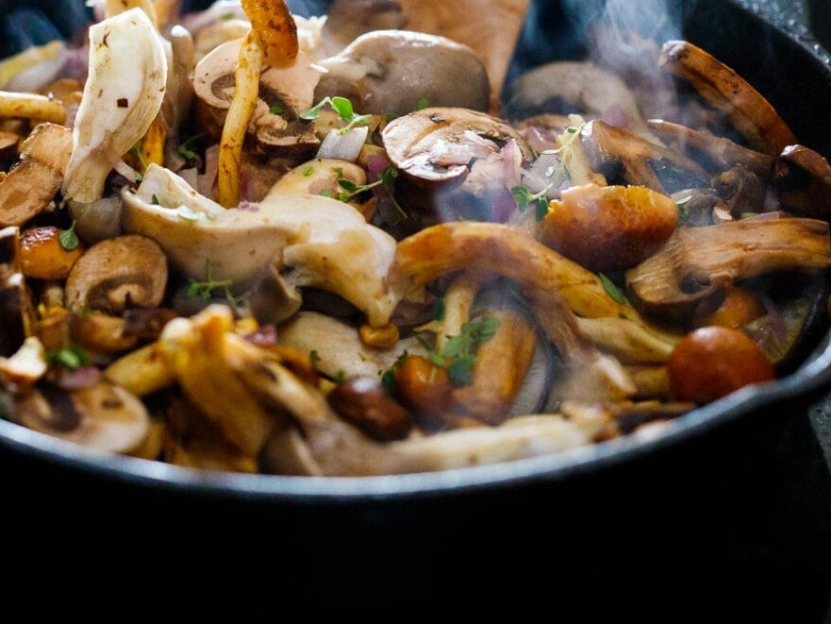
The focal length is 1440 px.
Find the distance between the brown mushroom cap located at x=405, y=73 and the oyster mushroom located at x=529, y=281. About 3.3 in apart.
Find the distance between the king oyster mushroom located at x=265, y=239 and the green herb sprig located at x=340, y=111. About 2.2 in apart.
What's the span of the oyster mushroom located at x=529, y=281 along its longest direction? 2.9 in or so.
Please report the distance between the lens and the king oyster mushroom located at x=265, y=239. Approximately 14.7 in.
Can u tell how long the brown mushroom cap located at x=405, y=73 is That's around 2.0 in.
